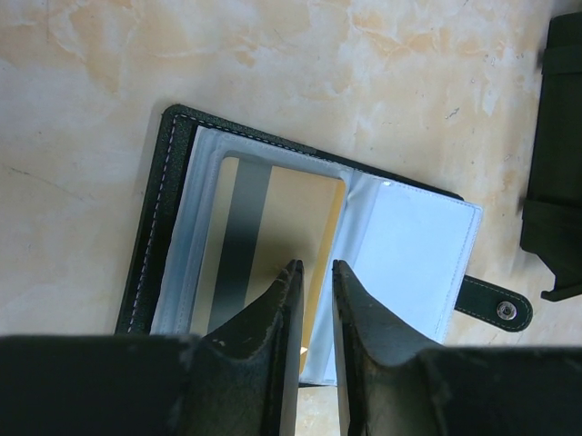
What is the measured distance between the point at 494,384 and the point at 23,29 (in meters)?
0.126

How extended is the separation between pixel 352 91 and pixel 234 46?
0.172 ft

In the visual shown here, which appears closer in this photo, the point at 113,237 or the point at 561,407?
the point at 561,407

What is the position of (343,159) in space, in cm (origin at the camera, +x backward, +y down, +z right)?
(-16.0, -2.4, 2.2)

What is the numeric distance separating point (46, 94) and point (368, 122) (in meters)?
0.115

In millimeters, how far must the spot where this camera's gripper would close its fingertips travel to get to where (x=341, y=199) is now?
29

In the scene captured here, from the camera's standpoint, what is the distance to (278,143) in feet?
0.463

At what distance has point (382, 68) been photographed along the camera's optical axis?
0.164 meters

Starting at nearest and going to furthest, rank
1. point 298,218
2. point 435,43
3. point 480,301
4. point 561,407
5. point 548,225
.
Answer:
point 561,407
point 298,218
point 435,43
point 480,301
point 548,225

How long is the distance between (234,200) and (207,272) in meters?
0.026

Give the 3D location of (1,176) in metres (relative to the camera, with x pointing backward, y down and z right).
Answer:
(-0.107, -0.011, -0.076)

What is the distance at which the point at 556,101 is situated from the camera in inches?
8.78

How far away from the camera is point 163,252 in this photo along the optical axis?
0.126 metres

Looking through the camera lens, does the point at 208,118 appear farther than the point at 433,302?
No

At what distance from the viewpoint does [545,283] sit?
293 millimetres

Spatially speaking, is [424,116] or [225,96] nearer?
[225,96]

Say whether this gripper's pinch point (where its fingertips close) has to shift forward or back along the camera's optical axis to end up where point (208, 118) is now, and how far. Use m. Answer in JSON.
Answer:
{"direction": "back", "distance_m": 0.022}

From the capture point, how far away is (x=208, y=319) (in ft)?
0.447

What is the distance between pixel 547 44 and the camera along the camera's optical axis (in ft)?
0.734

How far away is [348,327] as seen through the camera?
0.087 metres

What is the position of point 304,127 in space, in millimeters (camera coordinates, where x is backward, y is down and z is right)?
(-151, -35, 5)

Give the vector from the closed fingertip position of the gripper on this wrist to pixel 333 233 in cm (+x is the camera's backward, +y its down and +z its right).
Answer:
(-0.8, -1.3, 0.7)

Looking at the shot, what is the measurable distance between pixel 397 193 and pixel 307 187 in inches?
1.70

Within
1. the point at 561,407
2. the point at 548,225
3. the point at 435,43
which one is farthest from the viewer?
the point at 548,225

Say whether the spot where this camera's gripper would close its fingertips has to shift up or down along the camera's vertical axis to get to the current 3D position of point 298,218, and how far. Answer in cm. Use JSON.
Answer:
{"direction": "up", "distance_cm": 1.9}

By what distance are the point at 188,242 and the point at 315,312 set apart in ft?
0.205

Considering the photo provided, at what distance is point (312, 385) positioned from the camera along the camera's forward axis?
18.0 centimetres
